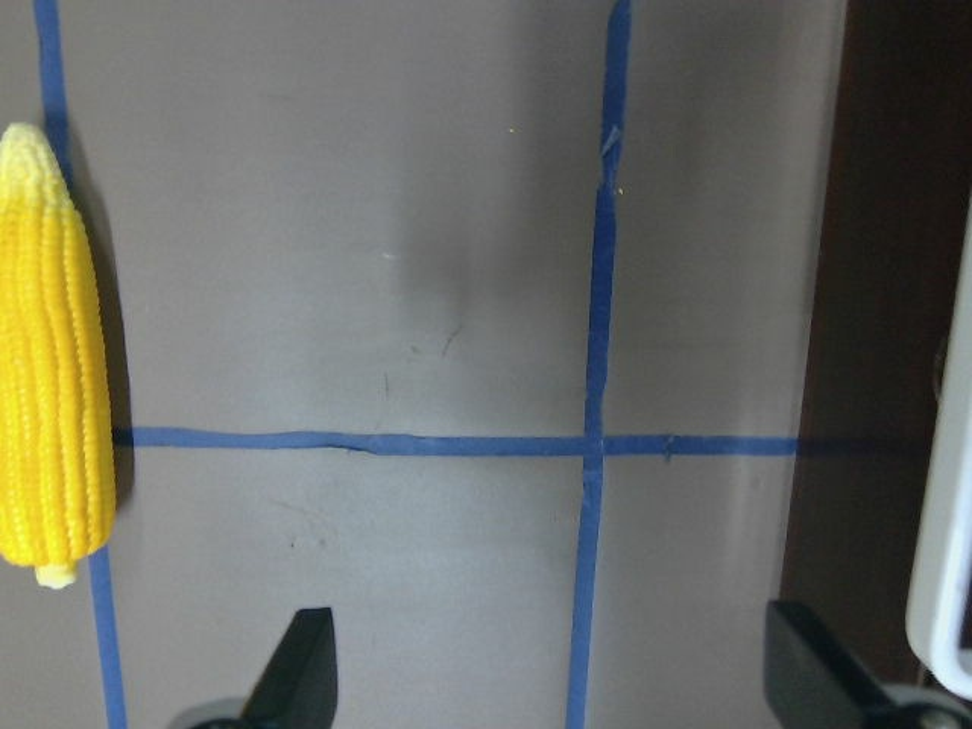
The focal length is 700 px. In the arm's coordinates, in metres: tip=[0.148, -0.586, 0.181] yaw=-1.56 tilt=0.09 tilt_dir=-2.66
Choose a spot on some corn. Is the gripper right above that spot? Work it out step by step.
Corn: pixel (55, 413)
Going straight down, the gripper lands at: (502, 412)
Gap right in the picture ≈ -0.189 m
Gap up in the picture ≈ 0.016 m
Picture right, in the arm's axes = (cos(yaw), sin(yaw)) = (cos(-1.56), sin(-1.56)) = (0.011, -1.000)
Picture up, in the arm's axes = (-sin(yaw), cos(yaw)) = (1.000, 0.011)
Move = gap right · picture right + gap up · picture up = -0.189 · (0.011, -1.000) + 0.016 · (1.000, 0.011) = (0.014, 0.189) m
New position = tip + move = (0.148, -0.586) + (0.014, 0.189) = (0.162, -0.397) m
Distance to move = √(0.014² + 0.189²) = 0.190 m
Lined up (within 0.02 m)? 0.190 ≥ 0.02, so no
